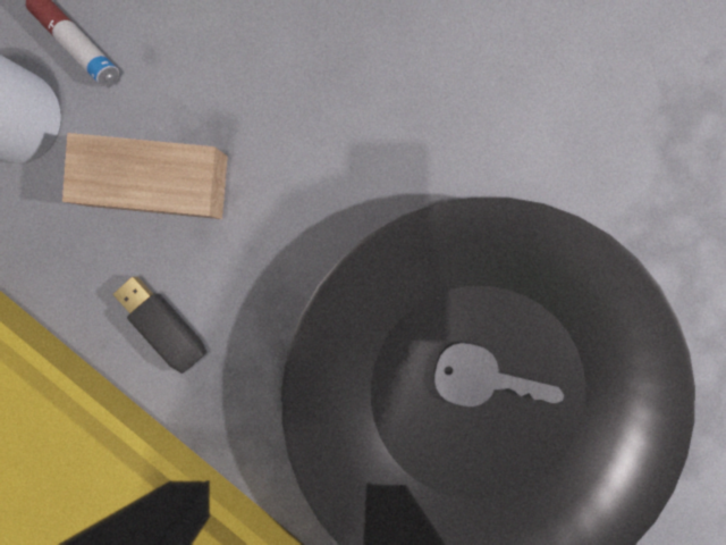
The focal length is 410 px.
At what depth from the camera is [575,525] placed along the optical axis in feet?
0.585

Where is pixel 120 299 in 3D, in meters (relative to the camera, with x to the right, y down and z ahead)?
(-0.107, 0.012, 0.182)

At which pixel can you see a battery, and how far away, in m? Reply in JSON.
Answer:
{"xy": [74, 41], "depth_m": 0.175}

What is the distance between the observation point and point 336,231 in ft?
0.616

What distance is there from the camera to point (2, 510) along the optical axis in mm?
189

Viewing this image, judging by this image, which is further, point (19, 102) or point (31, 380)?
point (31, 380)

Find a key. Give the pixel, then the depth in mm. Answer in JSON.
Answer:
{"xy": [481, 377], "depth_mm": 182}

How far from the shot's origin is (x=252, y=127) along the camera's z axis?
0.612 feet

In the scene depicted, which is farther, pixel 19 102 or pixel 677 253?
pixel 677 253

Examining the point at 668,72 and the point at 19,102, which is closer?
the point at 19,102

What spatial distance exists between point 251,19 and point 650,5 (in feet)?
0.586

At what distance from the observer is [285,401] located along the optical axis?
0.171 metres

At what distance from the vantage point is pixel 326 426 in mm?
177

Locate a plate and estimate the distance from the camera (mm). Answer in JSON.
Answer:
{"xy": [509, 443], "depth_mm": 186}

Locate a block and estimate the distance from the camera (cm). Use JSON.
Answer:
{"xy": [144, 176], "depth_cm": 17.2}

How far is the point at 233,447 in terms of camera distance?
19.1cm

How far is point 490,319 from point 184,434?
150 millimetres

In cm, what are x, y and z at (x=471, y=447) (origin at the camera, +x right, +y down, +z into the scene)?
(4.9, 7.9, 18.6)

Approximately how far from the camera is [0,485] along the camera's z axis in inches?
7.42

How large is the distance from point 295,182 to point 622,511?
20.0cm

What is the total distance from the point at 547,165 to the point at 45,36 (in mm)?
233

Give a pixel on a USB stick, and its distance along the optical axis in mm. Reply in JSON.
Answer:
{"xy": [160, 325], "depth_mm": 180}
